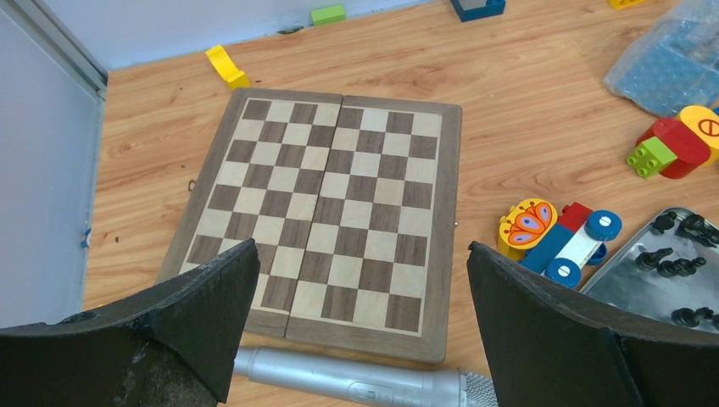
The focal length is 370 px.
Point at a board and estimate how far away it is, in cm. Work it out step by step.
Position in the image: (328, 177)
Endpoints: (185, 210), (453, 234)
Span in the image = √((453 − 185)² + (234 − 210)²) = 269 px
Real span ≈ 28.5 cm
Distance = focal length × real span ÷ span in the image = 370 × 28.5 ÷ 269 = 39.2 cm
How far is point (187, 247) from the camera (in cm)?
37.6
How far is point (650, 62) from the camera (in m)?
0.41
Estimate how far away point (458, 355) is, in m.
0.34
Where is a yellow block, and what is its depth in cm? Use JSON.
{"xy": [697, 116], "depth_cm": 40.1}
